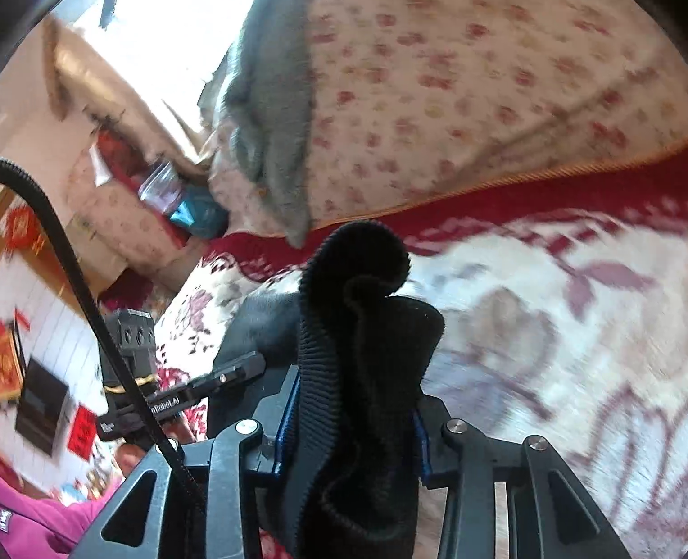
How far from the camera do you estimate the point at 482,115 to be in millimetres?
273

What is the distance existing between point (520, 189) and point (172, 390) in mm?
401

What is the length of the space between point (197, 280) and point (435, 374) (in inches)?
31.25

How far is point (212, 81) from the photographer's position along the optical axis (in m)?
0.930

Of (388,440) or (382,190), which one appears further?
(382,190)

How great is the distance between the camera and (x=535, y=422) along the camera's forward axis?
0.106 m

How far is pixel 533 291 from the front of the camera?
16.8 centimetres

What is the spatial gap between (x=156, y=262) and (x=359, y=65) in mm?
1663

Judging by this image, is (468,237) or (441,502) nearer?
(441,502)

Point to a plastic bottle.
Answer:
(163,186)

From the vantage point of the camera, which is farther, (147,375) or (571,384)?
(147,375)

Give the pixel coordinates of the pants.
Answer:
(366, 344)

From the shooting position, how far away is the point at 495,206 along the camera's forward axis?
0.913 feet

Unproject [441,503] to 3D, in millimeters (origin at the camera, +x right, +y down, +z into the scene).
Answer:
(54, 120, 107)

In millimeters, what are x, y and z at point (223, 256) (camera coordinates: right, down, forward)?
(-347, -71, 746)

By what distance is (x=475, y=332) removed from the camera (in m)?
0.176

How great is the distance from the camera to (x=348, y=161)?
18.29 inches

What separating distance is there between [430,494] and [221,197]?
1.064 m

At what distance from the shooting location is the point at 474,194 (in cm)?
32.4
